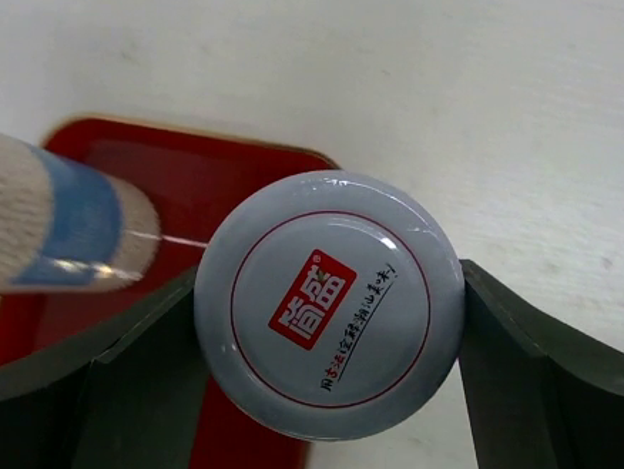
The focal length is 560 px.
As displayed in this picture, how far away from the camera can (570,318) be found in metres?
0.261

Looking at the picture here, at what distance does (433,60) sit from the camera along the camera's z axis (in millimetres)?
285

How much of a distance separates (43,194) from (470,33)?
0.706ft

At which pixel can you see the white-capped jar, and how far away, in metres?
[324,302], 0.124 metres

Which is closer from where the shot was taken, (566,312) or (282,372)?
(282,372)

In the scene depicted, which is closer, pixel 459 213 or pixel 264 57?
pixel 459 213

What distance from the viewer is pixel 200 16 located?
1.012 feet

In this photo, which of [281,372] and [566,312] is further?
[566,312]

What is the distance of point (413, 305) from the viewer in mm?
123

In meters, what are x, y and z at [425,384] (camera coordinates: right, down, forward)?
(0.025, 0.033, 0.126)

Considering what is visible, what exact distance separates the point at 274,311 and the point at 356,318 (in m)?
0.018

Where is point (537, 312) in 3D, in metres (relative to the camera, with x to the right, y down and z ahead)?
(0.042, 0.014, 0.101)

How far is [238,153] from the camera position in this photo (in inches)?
11.15

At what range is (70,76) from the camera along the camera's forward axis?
0.316 m

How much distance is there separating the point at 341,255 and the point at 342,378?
0.090 ft

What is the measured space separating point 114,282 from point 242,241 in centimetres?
17.2

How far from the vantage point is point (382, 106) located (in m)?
0.287

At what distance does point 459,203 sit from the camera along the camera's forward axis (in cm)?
27.5
